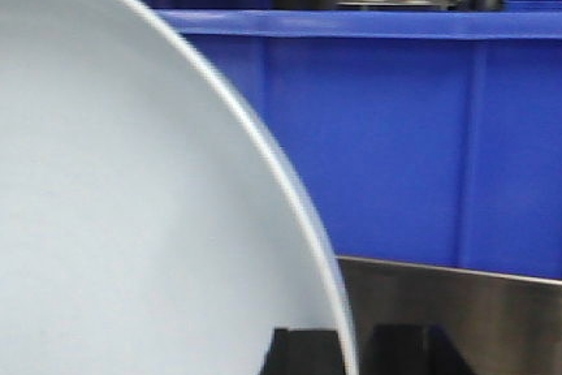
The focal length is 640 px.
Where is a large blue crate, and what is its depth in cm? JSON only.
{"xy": [470, 141], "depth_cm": 36.2}
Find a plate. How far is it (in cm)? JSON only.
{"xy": [132, 236], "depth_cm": 14.0}
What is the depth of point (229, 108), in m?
0.12
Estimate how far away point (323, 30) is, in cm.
35.4
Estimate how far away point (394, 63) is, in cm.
35.6
